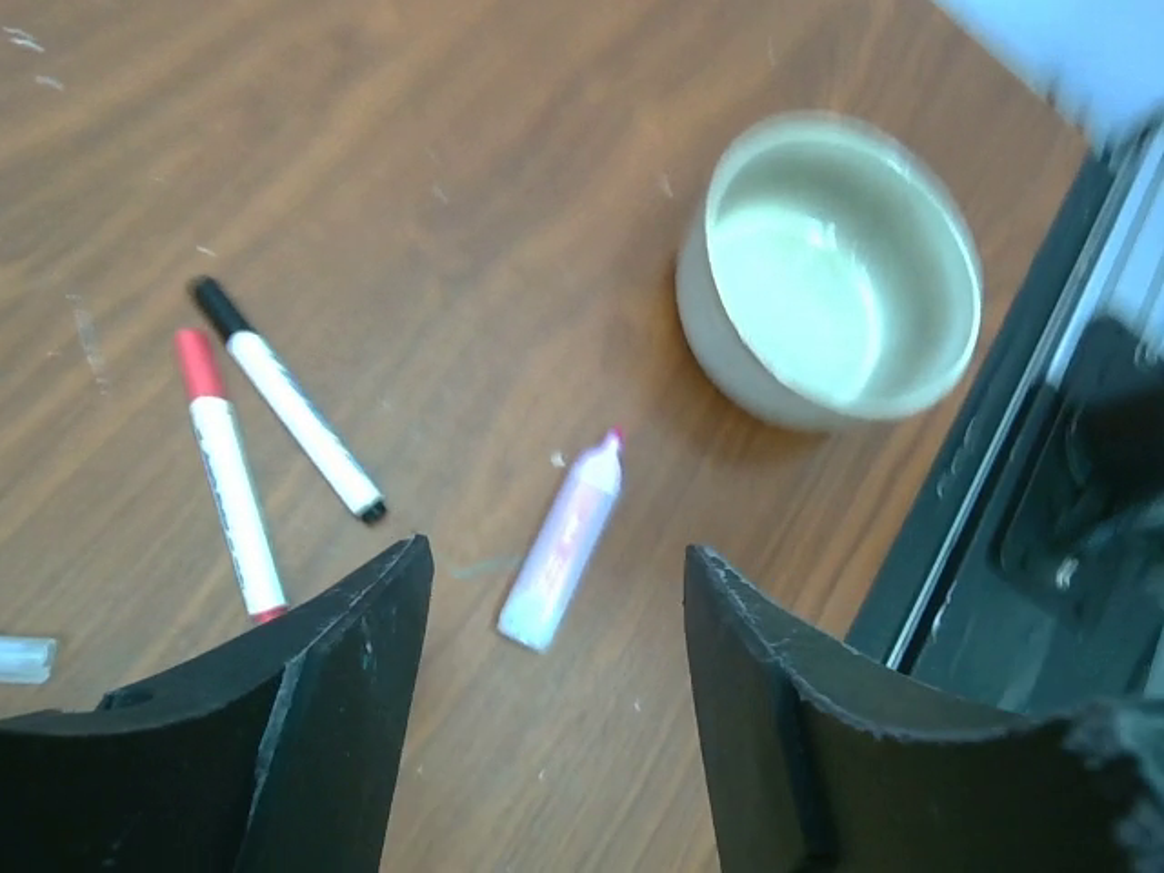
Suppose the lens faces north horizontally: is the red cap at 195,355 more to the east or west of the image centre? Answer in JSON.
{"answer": "west"}
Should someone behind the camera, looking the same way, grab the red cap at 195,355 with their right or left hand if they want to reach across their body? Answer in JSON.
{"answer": "right"}
